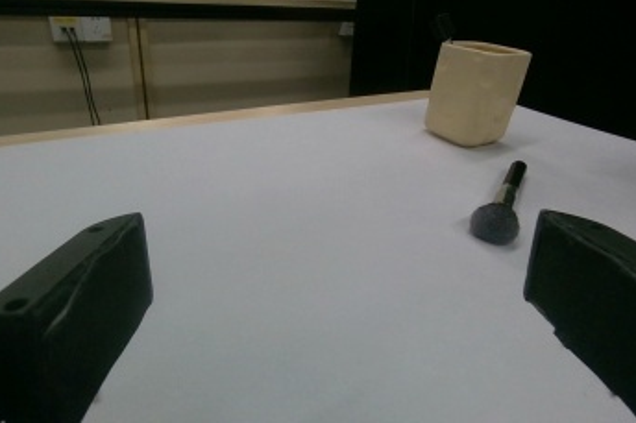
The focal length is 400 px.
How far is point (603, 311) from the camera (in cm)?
7.6
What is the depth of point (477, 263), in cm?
28.2
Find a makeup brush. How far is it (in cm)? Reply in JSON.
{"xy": [494, 226], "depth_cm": 29.7}
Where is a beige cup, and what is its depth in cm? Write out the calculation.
Pixel: (481, 67)
Edge pixels: (433, 84), (514, 103)
Apparent size = sqrt((514 - 433)^2 + (103 - 84)^2) = 83 px
Real size: about 9.4 cm
Depth = focal length * real size / apparent size = 400 * 9.4 / 83 = 45.3 cm
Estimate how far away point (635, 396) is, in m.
0.07
